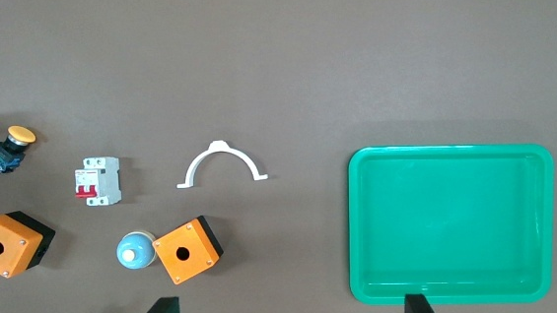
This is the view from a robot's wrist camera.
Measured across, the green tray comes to 33 cm.
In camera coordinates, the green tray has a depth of 64 cm.
